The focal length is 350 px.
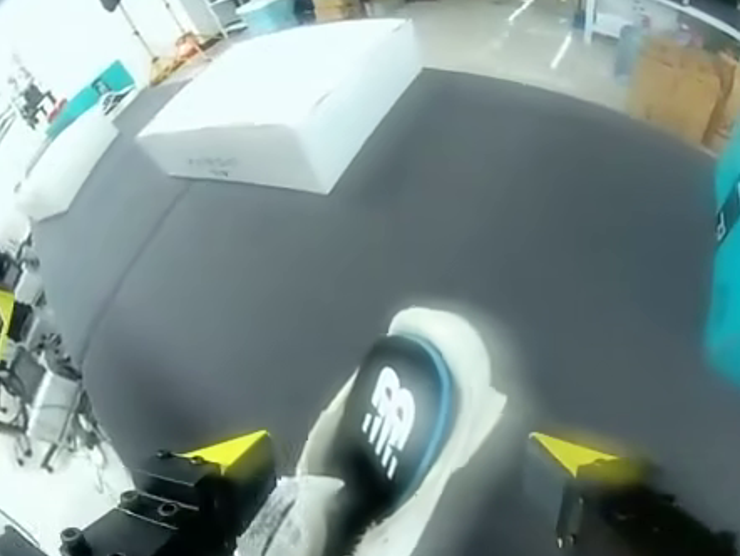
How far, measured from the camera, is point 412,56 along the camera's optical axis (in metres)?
0.46

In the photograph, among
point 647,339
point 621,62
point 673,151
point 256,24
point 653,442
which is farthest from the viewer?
point 256,24

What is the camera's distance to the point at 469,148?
375mm

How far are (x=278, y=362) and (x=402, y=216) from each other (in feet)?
0.60

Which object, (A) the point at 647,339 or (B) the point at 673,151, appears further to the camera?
(B) the point at 673,151

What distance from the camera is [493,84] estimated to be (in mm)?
431

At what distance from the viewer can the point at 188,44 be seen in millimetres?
3479

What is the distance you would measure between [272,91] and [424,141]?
0.637 feet

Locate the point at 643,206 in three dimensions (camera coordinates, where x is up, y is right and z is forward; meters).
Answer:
(0.082, 0.280, 0.281)

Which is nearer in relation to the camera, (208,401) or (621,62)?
(208,401)

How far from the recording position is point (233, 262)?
0.39 metres

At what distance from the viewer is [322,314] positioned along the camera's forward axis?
32.0 centimetres

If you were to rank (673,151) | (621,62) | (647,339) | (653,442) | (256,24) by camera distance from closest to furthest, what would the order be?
(653,442)
(647,339)
(673,151)
(621,62)
(256,24)

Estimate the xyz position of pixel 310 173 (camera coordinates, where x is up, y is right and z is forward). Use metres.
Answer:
(0.115, -0.066, 0.374)

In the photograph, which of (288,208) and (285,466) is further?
(288,208)

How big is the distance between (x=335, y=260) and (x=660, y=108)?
1692mm

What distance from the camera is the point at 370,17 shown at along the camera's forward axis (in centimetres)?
258.3

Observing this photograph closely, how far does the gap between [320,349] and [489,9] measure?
3287 millimetres

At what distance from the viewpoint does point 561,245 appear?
288 mm

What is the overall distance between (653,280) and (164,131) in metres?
0.63

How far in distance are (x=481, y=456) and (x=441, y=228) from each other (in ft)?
0.68

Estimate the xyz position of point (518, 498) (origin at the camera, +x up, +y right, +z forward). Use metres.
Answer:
(-0.157, 0.104, 0.201)

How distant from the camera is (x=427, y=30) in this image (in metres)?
2.20
